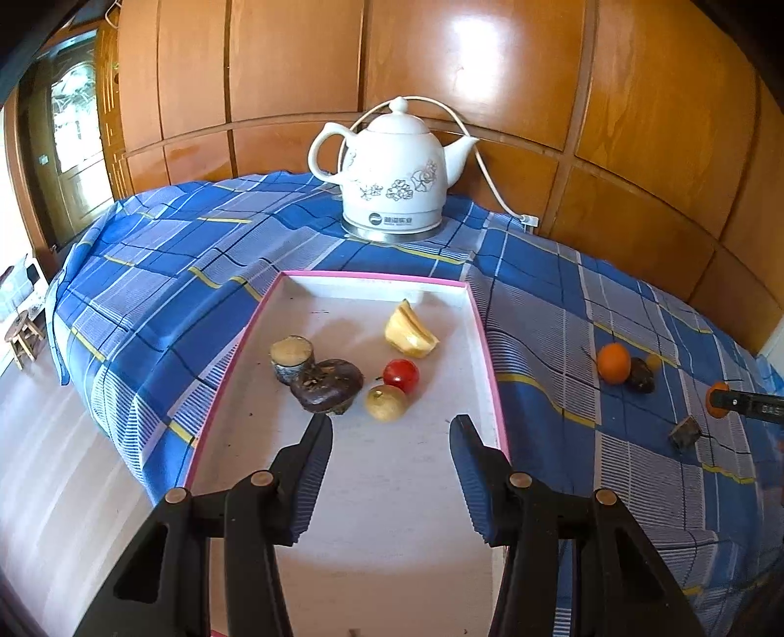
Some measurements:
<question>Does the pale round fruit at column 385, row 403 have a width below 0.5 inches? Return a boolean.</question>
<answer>false</answer>
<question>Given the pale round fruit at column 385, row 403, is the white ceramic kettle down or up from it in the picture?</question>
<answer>up</answer>
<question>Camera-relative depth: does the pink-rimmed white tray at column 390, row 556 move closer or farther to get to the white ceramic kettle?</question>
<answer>farther</answer>
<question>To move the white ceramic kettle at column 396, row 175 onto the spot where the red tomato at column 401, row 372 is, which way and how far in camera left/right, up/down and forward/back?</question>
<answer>0.0 inches right, 8.9 inches down, 4.6 inches back</answer>
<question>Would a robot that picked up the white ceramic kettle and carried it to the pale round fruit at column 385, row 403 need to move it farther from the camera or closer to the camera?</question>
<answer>closer</answer>
